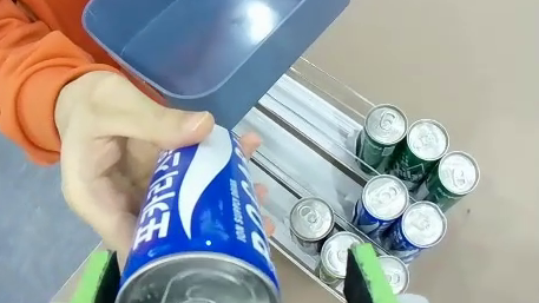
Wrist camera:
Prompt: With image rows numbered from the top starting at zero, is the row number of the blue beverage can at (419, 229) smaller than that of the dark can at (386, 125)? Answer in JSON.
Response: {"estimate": "no"}

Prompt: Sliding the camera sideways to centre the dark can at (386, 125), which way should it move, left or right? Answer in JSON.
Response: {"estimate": "right"}

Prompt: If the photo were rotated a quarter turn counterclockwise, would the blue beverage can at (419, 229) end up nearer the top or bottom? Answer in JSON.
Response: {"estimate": "top"}

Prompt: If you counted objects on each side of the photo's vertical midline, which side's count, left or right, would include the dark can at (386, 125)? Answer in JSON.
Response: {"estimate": "right"}

